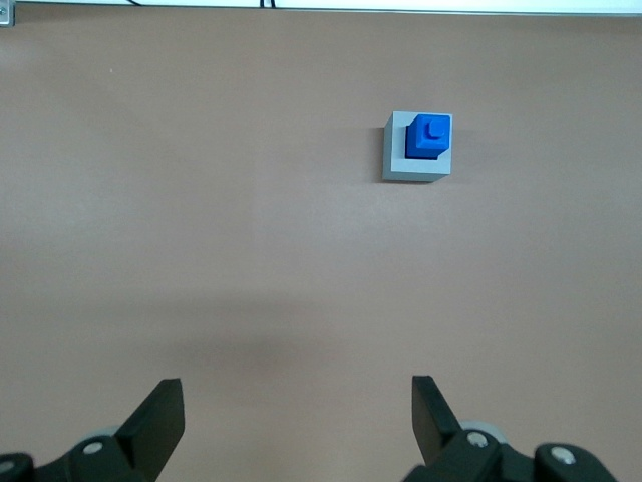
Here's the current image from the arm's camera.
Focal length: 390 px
[request] What depth would a depth sensor at the camera report for point (570, 215)?
[reply] It's roughly 66.2 cm from the lens.
[request] Give the depth of point (262, 50) relative to the camera.
[reply] Looks like 64.9 cm.
[request] Point (455, 302) and point (243, 169): distance?
[reply] Around 42.5 cm, point to point.
[request] Estimate how far point (262, 50) lies from point (527, 355) in the physical scene.
[reply] Estimated: 68.9 cm.
[request] What's the camera's distance to point (243, 169)?
[reply] It's about 64.9 cm away.
[request] What's the distance from my viewpoint to point (527, 355)?
[reply] 66.0 cm from the camera.
